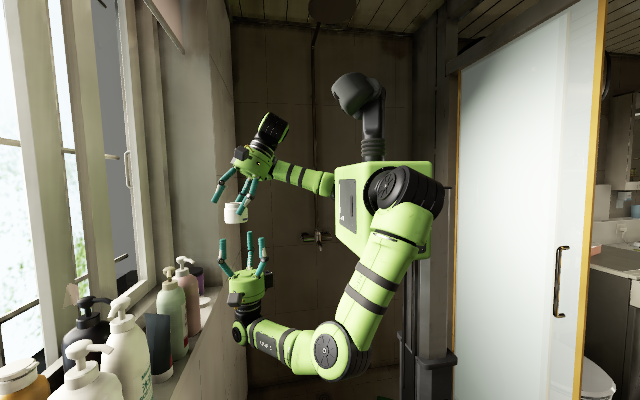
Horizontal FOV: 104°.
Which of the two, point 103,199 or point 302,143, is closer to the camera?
point 103,199

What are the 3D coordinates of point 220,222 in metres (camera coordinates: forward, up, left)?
(0.999, -0.090, 0.399)

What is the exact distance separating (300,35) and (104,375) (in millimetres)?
1741

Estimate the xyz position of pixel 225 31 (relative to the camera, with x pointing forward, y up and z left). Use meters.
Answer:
(1.295, 0.877, 0.492)

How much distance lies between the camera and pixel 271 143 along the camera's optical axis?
61.8 centimetres

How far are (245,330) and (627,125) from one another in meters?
3.023

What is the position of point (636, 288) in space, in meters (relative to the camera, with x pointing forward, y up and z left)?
(1.259, -0.448, -1.601)

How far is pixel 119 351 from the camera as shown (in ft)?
1.253

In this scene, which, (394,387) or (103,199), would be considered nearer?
(103,199)

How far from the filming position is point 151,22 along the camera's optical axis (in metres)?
0.846

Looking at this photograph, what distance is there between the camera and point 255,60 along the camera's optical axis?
149.7 centimetres

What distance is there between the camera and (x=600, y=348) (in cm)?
140.9

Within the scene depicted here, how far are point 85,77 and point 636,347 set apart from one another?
2.490 metres

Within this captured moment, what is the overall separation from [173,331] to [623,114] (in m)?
3.195

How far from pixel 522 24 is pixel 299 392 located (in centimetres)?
222.6

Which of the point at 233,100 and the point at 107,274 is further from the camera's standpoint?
the point at 233,100

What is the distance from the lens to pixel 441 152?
1436 millimetres

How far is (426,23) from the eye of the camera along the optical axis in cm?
151.9

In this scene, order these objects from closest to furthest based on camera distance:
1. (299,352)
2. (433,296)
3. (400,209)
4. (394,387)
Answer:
(400,209), (299,352), (433,296), (394,387)

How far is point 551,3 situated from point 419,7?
0.727 meters

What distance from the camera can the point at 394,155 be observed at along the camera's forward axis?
5.614 ft

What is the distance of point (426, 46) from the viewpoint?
1.528 m

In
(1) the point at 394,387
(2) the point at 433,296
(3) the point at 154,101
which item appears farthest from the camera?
(1) the point at 394,387
